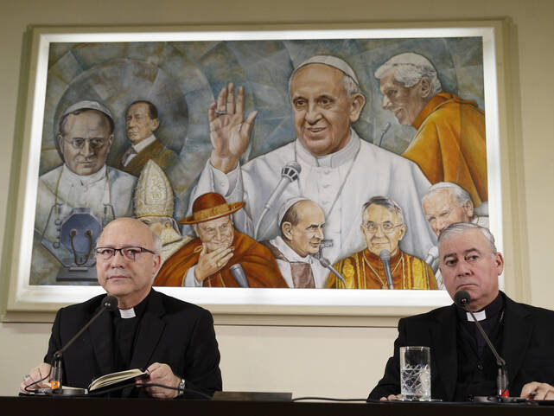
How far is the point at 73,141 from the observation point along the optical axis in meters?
4.18

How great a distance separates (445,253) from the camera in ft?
9.66

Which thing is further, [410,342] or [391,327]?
[391,327]

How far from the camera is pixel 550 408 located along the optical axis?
1.58 m

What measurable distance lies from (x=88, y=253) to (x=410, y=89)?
6.81ft

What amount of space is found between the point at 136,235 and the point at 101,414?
148cm

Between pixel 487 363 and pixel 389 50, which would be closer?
pixel 487 363

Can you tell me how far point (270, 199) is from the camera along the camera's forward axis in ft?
13.1

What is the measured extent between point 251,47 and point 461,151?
4.56ft

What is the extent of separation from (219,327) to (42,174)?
138 centimetres

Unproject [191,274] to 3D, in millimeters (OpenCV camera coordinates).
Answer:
(-478, 372, 3941)

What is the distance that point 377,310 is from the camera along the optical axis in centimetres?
378

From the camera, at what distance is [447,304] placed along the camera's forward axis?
12.4 ft

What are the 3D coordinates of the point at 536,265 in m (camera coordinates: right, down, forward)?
(1.43, 0.31, 3.85)

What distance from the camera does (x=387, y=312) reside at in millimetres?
3767

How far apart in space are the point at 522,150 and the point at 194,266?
6.51ft

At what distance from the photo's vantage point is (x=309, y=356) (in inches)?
151

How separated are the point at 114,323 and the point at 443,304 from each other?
68.5 inches

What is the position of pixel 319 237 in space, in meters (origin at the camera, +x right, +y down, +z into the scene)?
(0.24, 0.16, 3.93)

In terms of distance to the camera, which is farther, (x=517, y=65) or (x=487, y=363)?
(x=517, y=65)

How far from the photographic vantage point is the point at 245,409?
163 centimetres
